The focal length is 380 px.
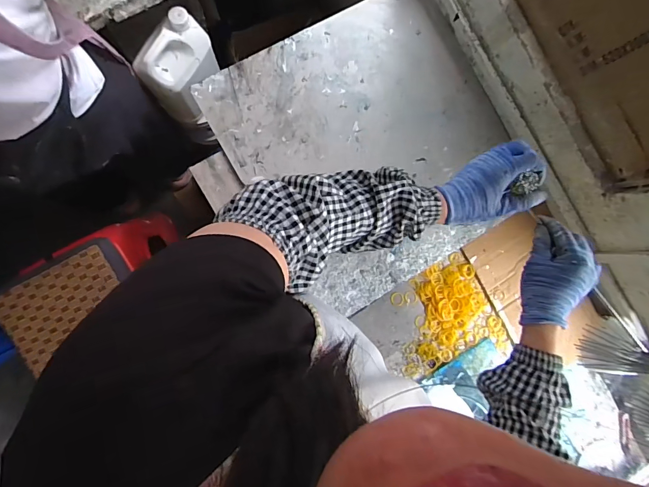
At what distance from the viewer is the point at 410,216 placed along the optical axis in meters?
0.46

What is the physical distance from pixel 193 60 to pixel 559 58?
2.620 ft

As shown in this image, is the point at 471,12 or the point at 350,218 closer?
the point at 350,218

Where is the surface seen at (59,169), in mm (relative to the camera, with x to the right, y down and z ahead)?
(-444, -124, 626)

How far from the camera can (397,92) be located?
86.3 centimetres

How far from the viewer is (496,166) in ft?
1.61

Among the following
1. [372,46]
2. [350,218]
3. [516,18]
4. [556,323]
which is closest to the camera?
[350,218]

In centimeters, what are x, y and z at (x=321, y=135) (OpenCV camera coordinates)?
(-0.7, -24.0, 83.5)

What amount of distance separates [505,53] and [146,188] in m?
1.28

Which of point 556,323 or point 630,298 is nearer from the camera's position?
point 556,323

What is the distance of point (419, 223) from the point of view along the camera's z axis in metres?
0.47

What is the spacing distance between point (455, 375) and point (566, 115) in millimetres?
609

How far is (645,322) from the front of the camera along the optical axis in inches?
34.25

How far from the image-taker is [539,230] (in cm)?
52.6

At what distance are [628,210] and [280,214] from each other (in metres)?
0.76

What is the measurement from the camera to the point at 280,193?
0.39 meters

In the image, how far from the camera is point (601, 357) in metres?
0.59

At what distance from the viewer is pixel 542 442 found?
444mm

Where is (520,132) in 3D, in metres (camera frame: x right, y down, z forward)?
(0.439, -0.251, 0.849)

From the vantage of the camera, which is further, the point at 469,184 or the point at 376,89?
the point at 376,89

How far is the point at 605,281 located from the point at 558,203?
0.696 feet

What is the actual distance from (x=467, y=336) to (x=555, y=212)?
359 millimetres

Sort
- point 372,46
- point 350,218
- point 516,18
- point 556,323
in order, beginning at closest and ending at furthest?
point 350,218
point 556,323
point 516,18
point 372,46
